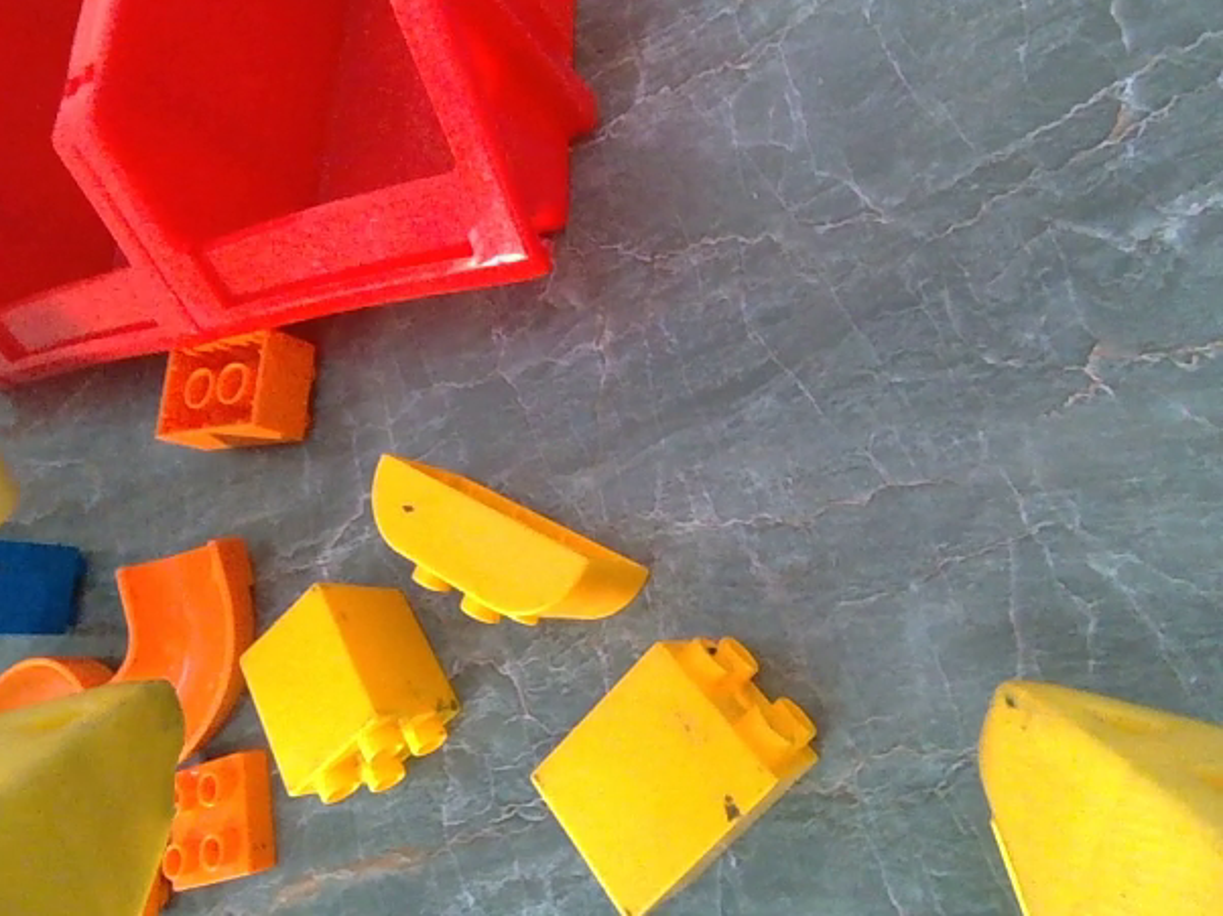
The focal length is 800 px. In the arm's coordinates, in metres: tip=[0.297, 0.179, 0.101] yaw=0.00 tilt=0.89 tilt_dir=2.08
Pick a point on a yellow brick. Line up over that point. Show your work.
Yellow brick: at (675, 764)
Going straight down, the gripper lands at: (754, 700)
Error right in the image: about -0.013 m
Error up in the image: about -0.011 m
Image right, in the arm's axes = (cos(yaw), sin(yaw)) = (cos(0.00), sin(0.00)) = (1.000, 0.000)
Image up, in the arm's axes = (-sin(yaw), cos(yaw)) = (0.000, 1.000)
Move = error right * image right + error up * image up = -0.013 * (1.000, 0.000) + (-0.011) * (0.000, 1.000) = (-0.013, -0.011) m
Goal = tip + move = (0.297, 0.179) + (-0.013, -0.011) = (0.284, 0.168) m
Length of the move = sqrt((-0.013)^2 + (-0.011)^2) = 0.017 m
Already lined up (within 0.02 m)? 0.017 < 0.02, so yes
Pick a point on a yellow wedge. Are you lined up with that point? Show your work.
Yellow wedge: at (502, 543)
Going straight down, the gripper lands at: (754, 700)
Error right in the image: about -0.051 m
Error up in the image: about 0.031 m
Image right, in the arm's axes = (cos(yaw), sin(yaw)) = (cos(0.00), sin(0.00)) = (1.000, 0.000)
Image up, in the arm's axes = (-sin(yaw), cos(yaw)) = (0.000, 1.000)
Move = error right * image right + error up * image up = -0.051 * (1.000, 0.000) + 0.031 * (0.000, 1.000) = (-0.051, 0.031) m
Goal = tip + move = (0.297, 0.179) + (-0.051, 0.031) = (0.246, 0.210) m
Length of the move = sqrt((-0.051)^2 + 0.031^2) = 0.060 m
Lined up (within 0.02 m)? 0.060 >= 0.02, so no
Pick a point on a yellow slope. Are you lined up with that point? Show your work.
Yellow slope: at (348, 689)
Going straight down, the gripper lands at: (754, 700)
Error right in the image: about -0.093 m
Error up in the image: about 0.001 m
Image right, in the arm's axes = (cos(yaw), sin(yaw)) = (cos(0.00), sin(0.00)) = (1.000, 0.000)
Image up, in the arm's axes = (-sin(yaw), cos(yaw)) = (0.000, 1.000)
Move = error right * image right + error up * image up = -0.093 * (1.000, 0.000) + 0.001 * (0.000, 1.000) = (-0.093, 0.001) m
Goal = tip + move = (0.297, 0.179) + (-0.093, 0.001) = (0.204, 0.180) m
Length of the move = sqrt((-0.093)^2 + 0.001^2) = 0.093 m
Lined up (within 0.02 m)? 0.093 >= 0.02, so no
